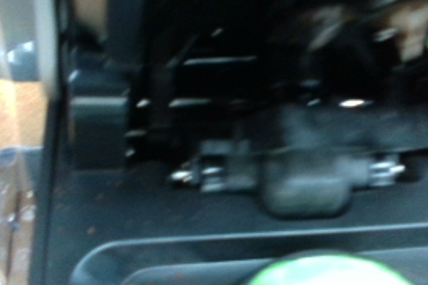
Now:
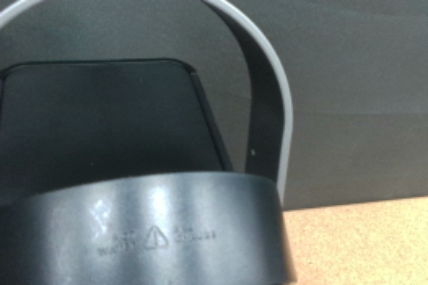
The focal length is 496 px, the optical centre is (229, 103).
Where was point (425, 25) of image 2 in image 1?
out of view
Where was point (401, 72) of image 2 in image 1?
out of view
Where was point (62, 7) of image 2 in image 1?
out of view
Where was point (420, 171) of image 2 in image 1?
out of view
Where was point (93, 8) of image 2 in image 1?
out of view
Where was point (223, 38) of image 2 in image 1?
out of view
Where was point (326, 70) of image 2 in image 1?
out of view
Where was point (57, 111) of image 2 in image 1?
out of view
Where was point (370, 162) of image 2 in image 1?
out of view
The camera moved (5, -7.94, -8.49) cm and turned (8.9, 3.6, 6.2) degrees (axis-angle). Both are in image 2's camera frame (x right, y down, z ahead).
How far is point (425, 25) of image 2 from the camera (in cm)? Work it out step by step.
In image 1: out of view, so can't triangulate
Depth by eye ≈ 44.0 cm
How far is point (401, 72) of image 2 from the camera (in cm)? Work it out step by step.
In image 1: out of view, so can't triangulate
Depth by eye ≈ 47.8 cm
